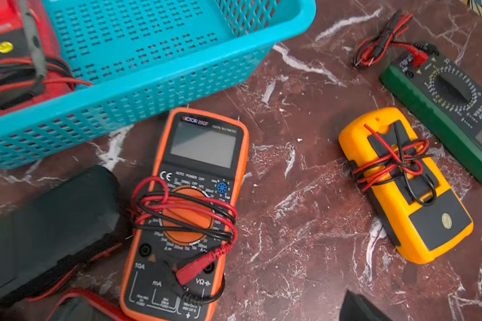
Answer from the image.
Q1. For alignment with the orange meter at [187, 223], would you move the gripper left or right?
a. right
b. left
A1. b

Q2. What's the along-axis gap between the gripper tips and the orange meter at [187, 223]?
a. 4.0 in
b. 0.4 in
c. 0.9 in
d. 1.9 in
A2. a

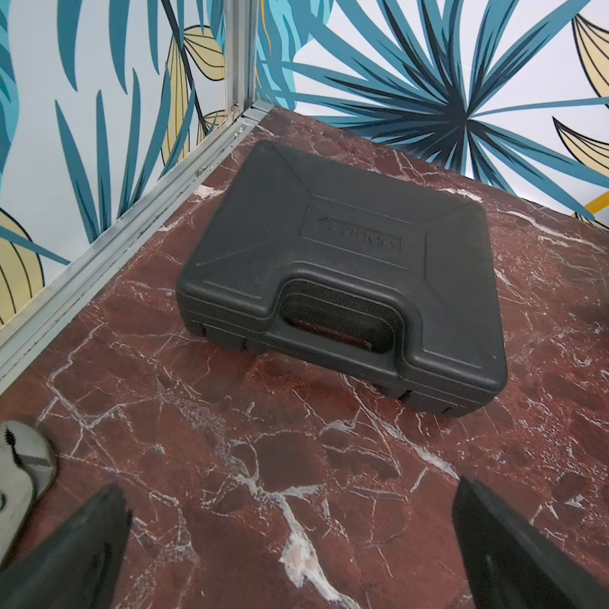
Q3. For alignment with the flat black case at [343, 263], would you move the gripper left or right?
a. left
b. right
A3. b

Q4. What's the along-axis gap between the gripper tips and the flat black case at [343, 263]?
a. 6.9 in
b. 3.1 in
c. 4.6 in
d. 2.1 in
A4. a

